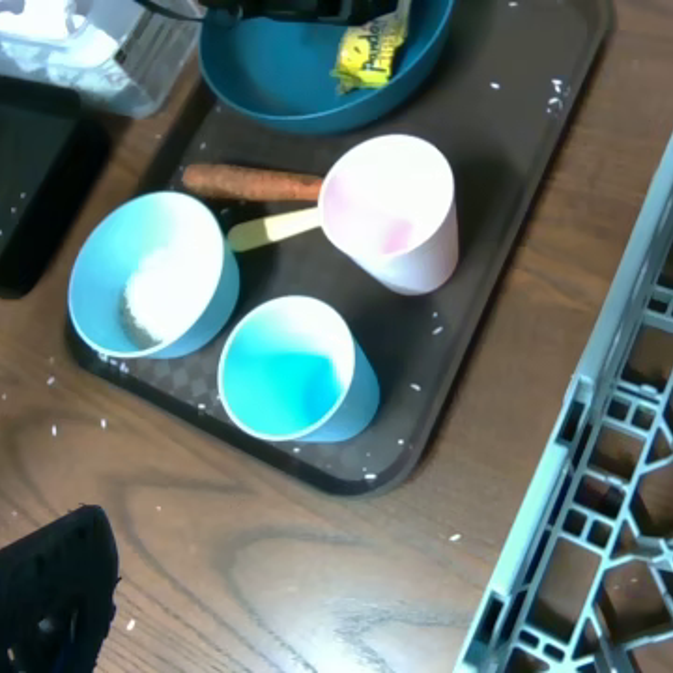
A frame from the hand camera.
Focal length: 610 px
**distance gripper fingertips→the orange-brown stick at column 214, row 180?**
40.2 cm.

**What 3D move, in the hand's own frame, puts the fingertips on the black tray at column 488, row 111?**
Right: 5.9 cm, then up: 3.6 cm, then forward: 38.9 cm.

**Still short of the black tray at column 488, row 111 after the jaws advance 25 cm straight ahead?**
Yep.

